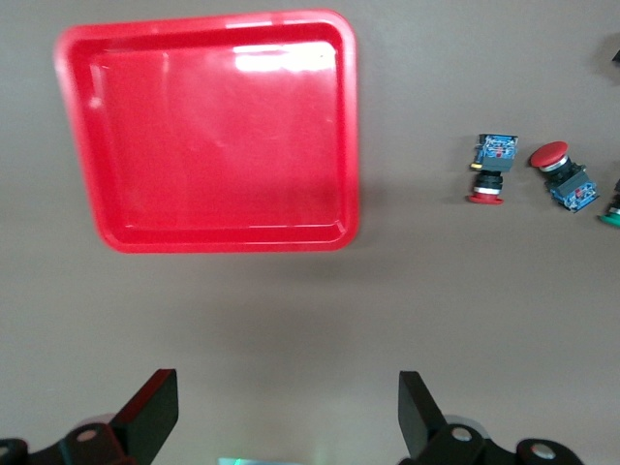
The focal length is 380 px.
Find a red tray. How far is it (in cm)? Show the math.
Position in the image: (214, 125)
Opposite edges: (75, 139), (356, 128)
Apparent size = √((356 − 75)² + (139 − 128)²) = 281 px
True size ≈ 33.0 cm
Distance = focal length × true size / apparent size = 380 × 33.0 / 281 = 44.6 cm
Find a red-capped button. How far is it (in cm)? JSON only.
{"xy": [549, 154], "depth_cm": 41.7}
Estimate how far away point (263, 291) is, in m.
0.528
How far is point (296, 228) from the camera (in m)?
0.488
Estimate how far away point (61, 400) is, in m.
0.634
